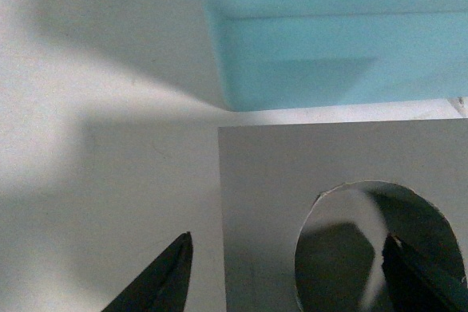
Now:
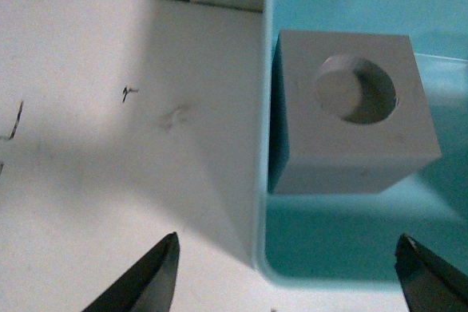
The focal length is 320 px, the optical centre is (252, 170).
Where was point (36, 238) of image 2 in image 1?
out of view
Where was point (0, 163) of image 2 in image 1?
out of view
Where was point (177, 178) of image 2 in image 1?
[113, 24]
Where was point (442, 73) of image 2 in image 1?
out of view
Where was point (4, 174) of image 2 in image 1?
out of view
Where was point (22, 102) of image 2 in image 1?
out of view
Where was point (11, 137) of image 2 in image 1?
out of view
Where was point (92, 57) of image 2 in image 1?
out of view
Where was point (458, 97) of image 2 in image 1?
out of view
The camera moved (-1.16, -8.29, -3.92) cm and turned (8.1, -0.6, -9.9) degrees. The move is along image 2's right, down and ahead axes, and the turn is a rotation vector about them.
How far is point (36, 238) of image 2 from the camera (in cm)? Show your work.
Same point in image 1: out of view, so can't triangulate
Depth: about 22.3 cm
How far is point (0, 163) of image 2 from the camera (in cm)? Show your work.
Same point in image 1: out of view, so can't triangulate
Depth: about 24.0 cm
